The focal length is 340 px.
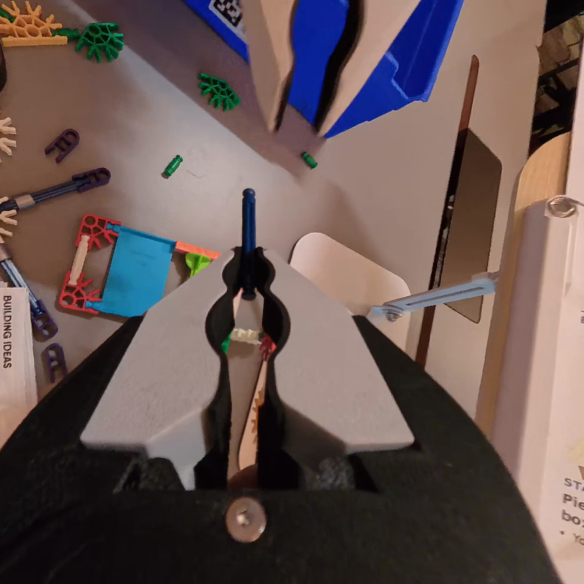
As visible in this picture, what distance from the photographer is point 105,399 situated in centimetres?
6.7

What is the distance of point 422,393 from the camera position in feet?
0.26

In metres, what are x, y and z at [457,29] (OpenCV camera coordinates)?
(0.225, -0.367, 0.500)

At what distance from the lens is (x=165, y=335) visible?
0.08m

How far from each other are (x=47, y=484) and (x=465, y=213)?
0.52 metres

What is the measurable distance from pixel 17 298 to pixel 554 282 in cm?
27.5

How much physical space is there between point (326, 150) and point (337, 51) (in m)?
0.22

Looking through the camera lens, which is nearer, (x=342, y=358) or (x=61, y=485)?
(x=61, y=485)

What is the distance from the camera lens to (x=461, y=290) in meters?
0.27

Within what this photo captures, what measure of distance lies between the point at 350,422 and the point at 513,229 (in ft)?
0.64

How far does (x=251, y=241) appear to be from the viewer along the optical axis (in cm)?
14.2

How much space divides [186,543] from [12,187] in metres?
0.23

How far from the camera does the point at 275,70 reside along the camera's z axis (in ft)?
0.39

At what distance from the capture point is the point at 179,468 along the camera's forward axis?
0.07 m

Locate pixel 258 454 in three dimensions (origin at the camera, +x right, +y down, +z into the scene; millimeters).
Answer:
(-30, 130, 276)

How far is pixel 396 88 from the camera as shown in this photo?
0.26 meters

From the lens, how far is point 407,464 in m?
0.06

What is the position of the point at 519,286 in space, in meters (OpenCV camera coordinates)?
(0.115, -0.003, 0.194)

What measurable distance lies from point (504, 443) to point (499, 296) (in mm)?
79
